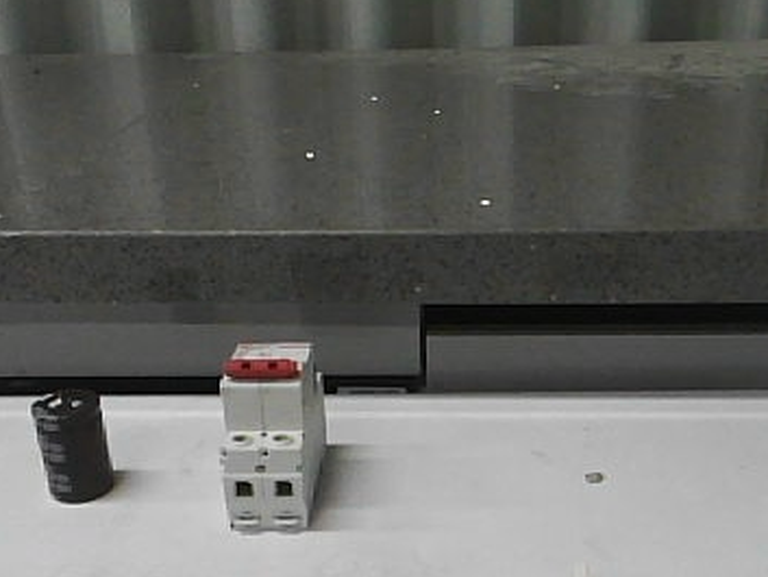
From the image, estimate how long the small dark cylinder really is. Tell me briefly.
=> I'd guess 2.1 inches.
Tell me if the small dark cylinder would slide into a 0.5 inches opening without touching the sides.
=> no
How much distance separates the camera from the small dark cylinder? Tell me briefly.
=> It's about 19.0 inches away.
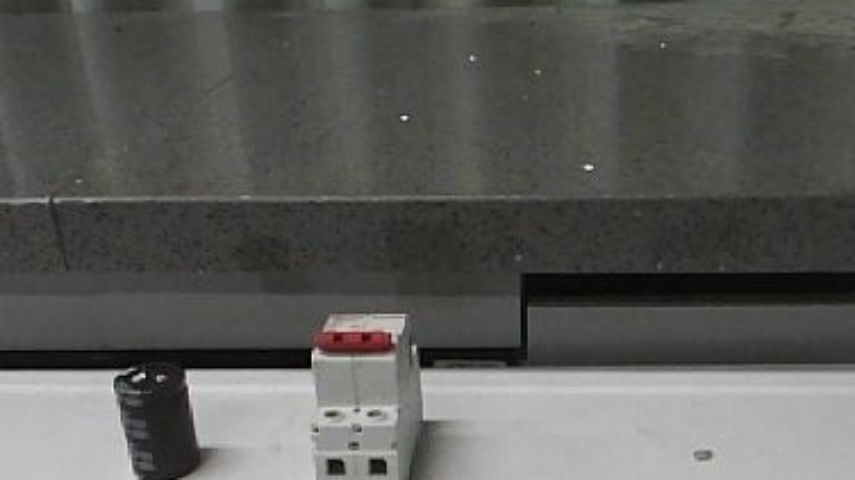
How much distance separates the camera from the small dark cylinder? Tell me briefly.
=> It's about 19.0 inches away.
